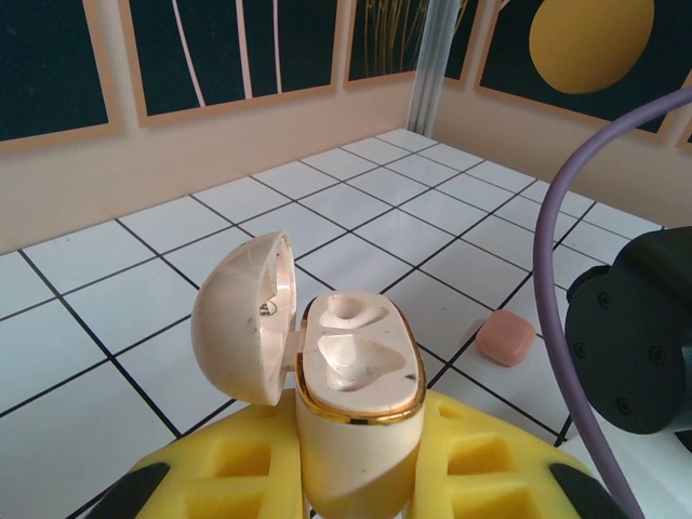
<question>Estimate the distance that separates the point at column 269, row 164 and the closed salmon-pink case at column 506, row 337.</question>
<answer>43.6 centimeters</answer>
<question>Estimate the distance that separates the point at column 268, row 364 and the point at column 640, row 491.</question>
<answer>20.5 centimeters</answer>
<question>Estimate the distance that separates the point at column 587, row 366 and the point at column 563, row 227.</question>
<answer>49.5 centimeters</answer>
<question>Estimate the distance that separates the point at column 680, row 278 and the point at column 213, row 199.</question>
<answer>52.3 centimeters</answer>
